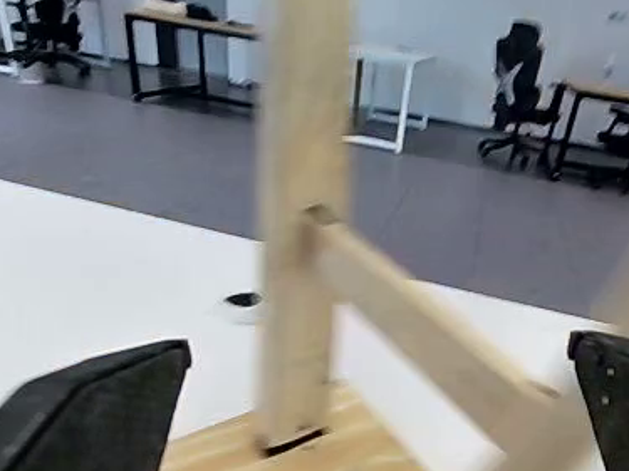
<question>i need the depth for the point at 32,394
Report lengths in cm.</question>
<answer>7.1 cm.</answer>
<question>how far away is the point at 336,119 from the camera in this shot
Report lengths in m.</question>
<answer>0.218 m.</answer>
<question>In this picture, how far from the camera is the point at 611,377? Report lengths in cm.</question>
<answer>7.7 cm.</answer>
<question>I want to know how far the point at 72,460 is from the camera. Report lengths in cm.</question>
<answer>6.8 cm.</answer>
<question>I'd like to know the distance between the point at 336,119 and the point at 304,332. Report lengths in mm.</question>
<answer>103 mm.</answer>
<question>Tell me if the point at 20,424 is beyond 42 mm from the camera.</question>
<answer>Yes.</answer>
